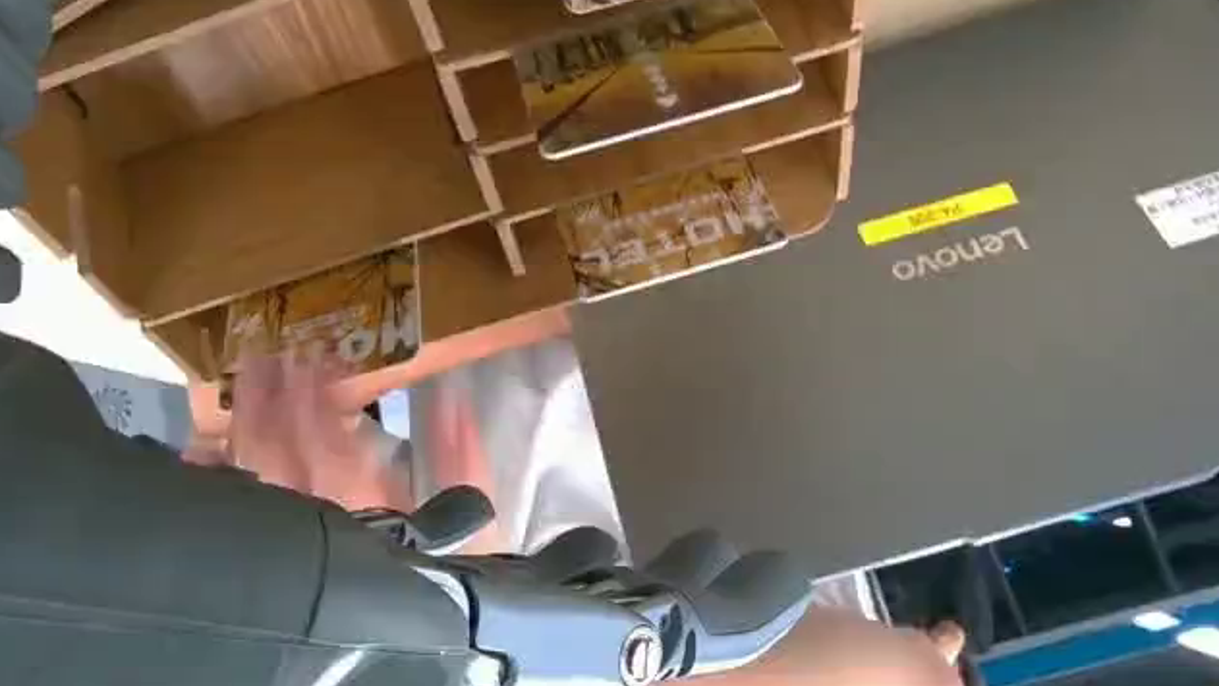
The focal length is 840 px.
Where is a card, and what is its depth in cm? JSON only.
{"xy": [686, 60], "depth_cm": 17.0}
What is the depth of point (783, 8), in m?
0.204
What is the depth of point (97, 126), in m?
0.220
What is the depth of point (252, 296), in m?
0.225
